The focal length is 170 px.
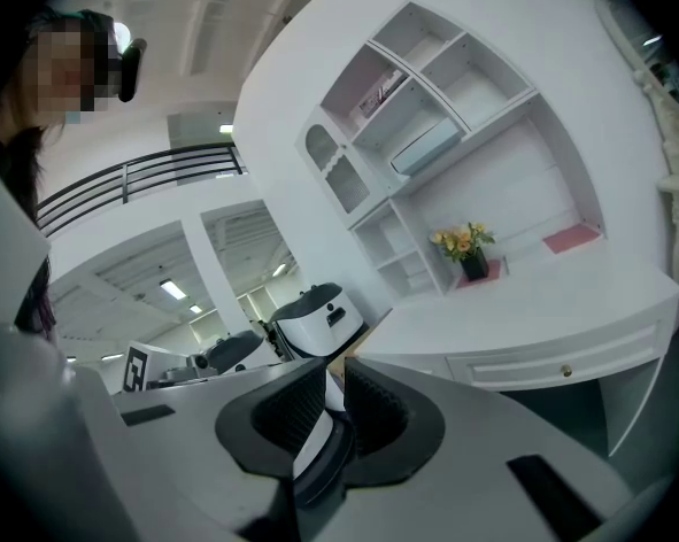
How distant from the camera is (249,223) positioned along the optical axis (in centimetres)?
251.2

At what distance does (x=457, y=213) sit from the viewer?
74.0 cm

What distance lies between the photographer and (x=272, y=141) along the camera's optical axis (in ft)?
4.76

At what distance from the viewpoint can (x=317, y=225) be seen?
150.0cm

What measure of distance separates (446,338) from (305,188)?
1.46m

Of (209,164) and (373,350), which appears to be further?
(209,164)

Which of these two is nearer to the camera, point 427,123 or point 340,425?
point 427,123

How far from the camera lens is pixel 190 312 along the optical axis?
3861 millimetres

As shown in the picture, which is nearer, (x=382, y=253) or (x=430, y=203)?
(x=430, y=203)

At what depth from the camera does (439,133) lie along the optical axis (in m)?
0.41

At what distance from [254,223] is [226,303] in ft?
5.17

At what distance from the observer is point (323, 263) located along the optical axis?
1.65 metres

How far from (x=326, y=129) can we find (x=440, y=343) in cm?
105.7

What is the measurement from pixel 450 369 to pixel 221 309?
1742mm

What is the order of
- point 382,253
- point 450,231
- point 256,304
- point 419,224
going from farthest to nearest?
point 256,304, point 382,253, point 419,224, point 450,231

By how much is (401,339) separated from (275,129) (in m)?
1.99

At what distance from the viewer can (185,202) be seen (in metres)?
1.45

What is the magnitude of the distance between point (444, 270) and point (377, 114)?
2.573 ft

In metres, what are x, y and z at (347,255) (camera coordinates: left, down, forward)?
(-0.064, -0.125, 1.390)

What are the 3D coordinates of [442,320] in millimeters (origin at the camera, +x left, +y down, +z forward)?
(-370, 179, 556)

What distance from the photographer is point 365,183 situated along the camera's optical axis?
29.47 inches

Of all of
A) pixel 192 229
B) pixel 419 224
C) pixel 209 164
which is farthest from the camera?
pixel 209 164

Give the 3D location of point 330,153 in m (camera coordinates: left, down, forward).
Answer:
(0.049, -0.616, 0.810)
